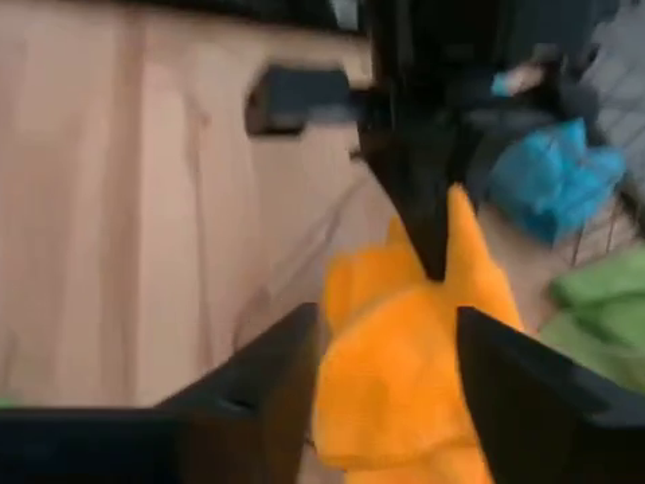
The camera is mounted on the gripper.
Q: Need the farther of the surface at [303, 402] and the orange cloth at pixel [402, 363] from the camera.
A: The orange cloth at pixel [402, 363]
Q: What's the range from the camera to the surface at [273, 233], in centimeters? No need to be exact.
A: About 37 cm
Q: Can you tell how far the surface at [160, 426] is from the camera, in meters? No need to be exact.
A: About 0.04 m
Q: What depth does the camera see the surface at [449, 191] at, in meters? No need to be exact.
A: About 0.21 m
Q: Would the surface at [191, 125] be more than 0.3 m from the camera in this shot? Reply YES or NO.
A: YES
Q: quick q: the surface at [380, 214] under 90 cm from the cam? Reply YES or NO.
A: YES
